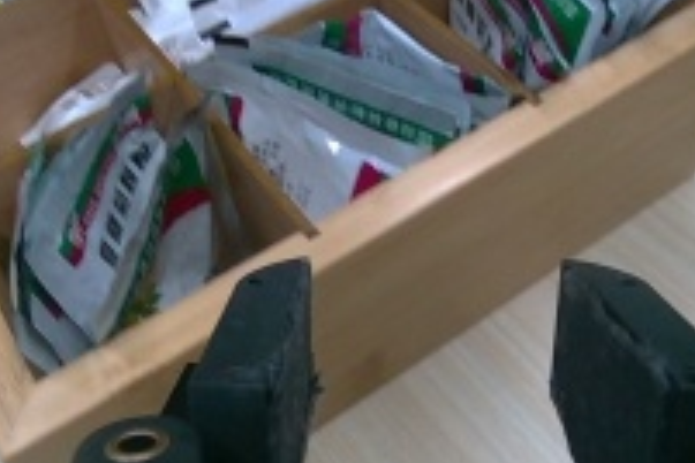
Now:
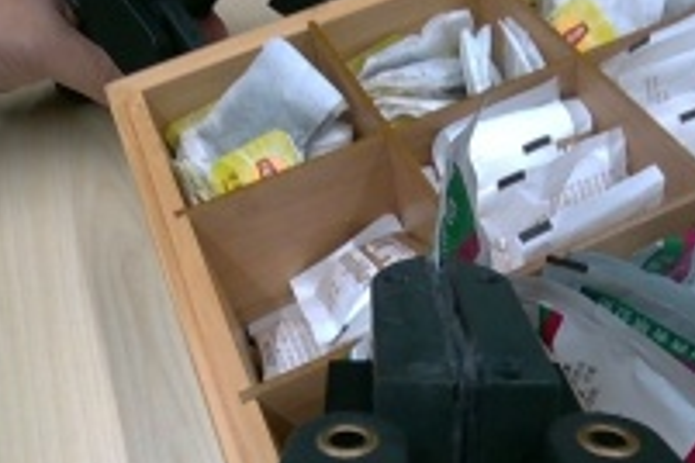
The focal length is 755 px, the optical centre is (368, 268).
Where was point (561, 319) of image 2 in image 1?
[242, 102]
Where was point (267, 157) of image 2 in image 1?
out of view
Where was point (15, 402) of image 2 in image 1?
out of view
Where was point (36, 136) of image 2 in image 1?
out of view
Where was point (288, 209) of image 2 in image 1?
out of view
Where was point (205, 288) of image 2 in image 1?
out of view
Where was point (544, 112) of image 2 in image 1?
out of view
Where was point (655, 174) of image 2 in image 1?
out of view
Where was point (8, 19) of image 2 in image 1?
out of view
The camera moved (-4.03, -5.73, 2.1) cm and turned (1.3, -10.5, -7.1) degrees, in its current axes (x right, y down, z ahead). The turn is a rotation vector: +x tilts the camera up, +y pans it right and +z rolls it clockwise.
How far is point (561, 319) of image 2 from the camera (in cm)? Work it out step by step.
Match in image 1: (242, 102)
Lens distortion: small
With the camera's turn undone = (242, 102) rotated by (-1.3, 10.5, 7.1) degrees = (401, 116)
Parallax in y = 116 - 319 = -203 px
Pixels from centre = 116 - 268 = -152 px
Depth = (focal length × move down - pixels from centre × move ahead) / parallax = (755 × (-5.73) - (-152) × 2.1) / (-203) = (-4326.15 - (-319.2)) / (-203) = -4006.95 / (-203) = 19.7 cm
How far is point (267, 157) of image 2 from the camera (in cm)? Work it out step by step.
Match in image 1: out of view, so can't triangulate
Depth ≈ 25.9 cm
